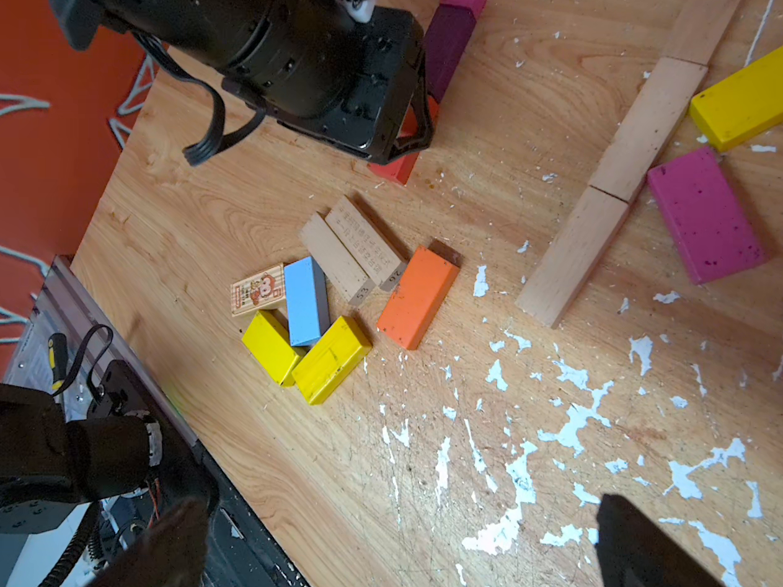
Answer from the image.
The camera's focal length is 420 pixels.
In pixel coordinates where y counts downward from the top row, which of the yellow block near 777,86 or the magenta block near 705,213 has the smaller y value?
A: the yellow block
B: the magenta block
A
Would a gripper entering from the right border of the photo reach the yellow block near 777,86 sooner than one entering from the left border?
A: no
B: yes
B
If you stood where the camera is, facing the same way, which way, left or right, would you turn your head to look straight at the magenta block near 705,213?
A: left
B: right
B
